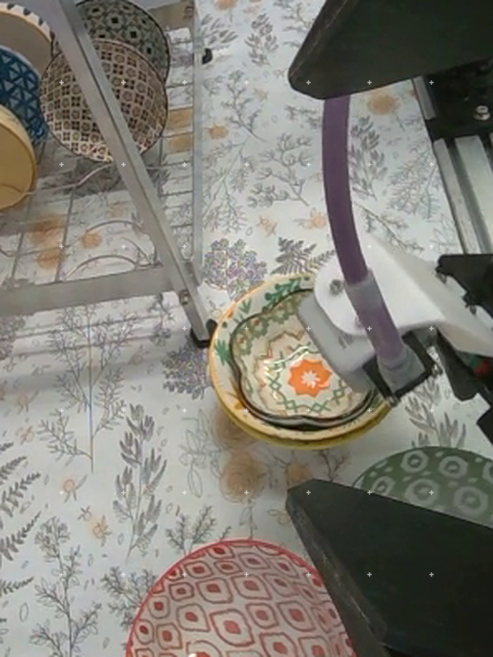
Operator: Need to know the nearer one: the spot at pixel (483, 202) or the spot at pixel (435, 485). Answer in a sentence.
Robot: The nearer to the camera, of the spot at pixel (483, 202) and the spot at pixel (435, 485), is the spot at pixel (435, 485).
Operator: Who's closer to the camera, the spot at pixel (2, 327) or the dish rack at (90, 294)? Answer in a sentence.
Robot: Of the spot at pixel (2, 327) and the dish rack at (90, 294), the shallower in depth is the dish rack at (90, 294).
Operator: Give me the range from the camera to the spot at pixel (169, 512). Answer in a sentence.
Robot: The distance from the camera to the spot at pixel (169, 512) is 43.9 cm.
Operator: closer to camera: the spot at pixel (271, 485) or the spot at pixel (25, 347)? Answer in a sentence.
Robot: Out of the spot at pixel (271, 485) and the spot at pixel (25, 347), closest to the camera is the spot at pixel (271, 485).
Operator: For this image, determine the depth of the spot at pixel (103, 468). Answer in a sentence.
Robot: Along the camera's viewing axis, the spot at pixel (103, 468) is 46.4 cm out.
